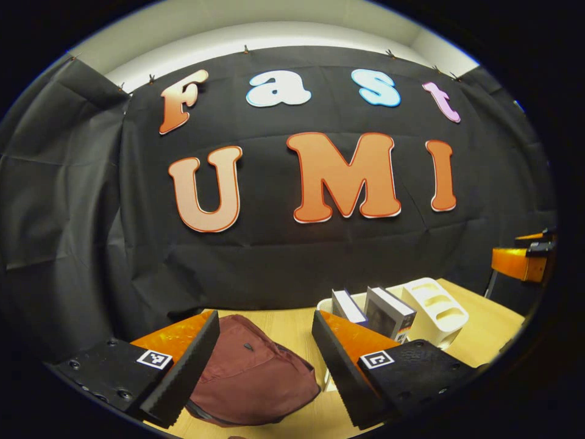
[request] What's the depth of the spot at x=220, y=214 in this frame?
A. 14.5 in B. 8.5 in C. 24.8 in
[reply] C. 24.8 in
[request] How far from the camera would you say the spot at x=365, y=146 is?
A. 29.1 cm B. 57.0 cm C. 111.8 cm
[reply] B. 57.0 cm
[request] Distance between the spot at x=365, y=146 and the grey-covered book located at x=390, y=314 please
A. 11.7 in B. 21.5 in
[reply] B. 21.5 in
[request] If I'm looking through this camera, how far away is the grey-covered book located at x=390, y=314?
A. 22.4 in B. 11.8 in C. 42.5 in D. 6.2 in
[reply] B. 11.8 in
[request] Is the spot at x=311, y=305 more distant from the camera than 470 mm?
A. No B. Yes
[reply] B. Yes
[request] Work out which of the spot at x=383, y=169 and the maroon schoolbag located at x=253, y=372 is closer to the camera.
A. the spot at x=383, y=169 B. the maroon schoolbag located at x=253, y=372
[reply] B. the maroon schoolbag located at x=253, y=372
